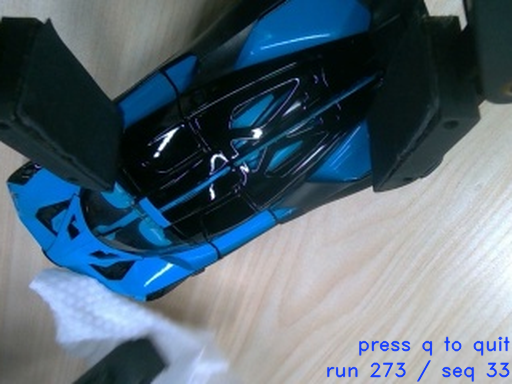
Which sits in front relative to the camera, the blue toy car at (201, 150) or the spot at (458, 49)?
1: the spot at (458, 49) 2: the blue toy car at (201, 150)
1
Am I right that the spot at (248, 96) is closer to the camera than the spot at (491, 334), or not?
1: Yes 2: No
1
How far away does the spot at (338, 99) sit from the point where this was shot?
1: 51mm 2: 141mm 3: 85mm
3
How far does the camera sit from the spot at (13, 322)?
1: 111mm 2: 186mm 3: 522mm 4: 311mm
2
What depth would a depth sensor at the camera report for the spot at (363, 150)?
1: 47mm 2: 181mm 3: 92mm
3
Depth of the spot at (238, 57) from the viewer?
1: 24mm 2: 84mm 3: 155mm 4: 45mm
2
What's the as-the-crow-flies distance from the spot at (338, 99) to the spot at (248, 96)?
22mm
